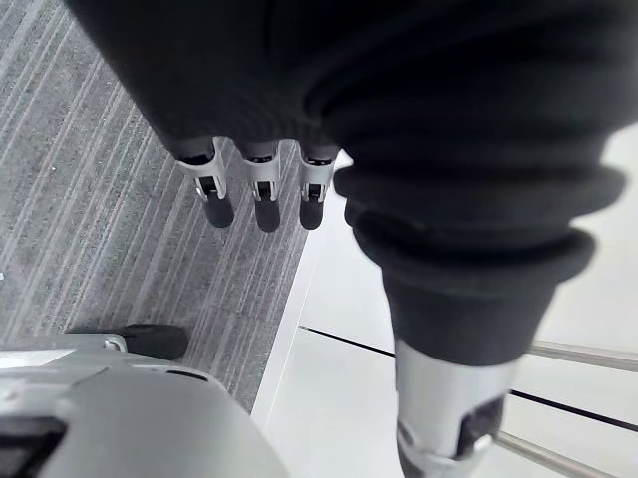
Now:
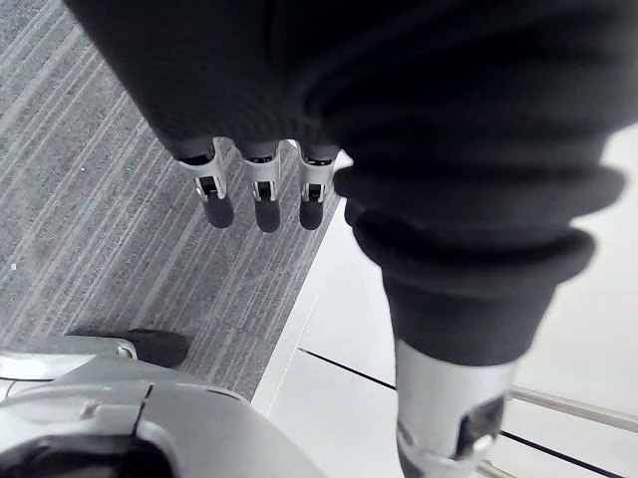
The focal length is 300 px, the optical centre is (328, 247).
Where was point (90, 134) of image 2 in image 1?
[55, 131]
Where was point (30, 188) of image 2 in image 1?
[4, 195]
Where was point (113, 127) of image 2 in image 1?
[77, 121]
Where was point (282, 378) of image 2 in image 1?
[288, 358]
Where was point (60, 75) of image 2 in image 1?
[15, 73]
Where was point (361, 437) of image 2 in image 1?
[367, 408]
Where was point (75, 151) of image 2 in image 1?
[43, 151]
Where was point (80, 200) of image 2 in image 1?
[56, 201]
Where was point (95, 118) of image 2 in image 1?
[57, 113]
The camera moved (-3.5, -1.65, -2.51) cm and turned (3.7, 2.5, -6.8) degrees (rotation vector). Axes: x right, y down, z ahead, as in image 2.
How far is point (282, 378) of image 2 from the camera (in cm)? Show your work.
In image 1: (288, 358)
Lens distortion: small
With the camera's turn undone = (288, 358) rotated by (-3.7, -2.5, 6.8) degrees = (259, 375)
Parallax in x = 259 − 282 = -23 px
Pixels from centre = 259 − 328 = -69 px
Depth = (focal length × move right − pixels from centre × move ahead) ÷ parallax = (300 × (-3.5) − (-69) × (-2.51)) ÷ (-23) = (-1050 − 173.19) ÷ (-23) = -1223.19 ÷ (-23) = 53.2 cm
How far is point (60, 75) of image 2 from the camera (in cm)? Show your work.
In image 1: (15, 73)
Lens distortion: too large to triangulate
Estimated depth ≈ 43.4 cm
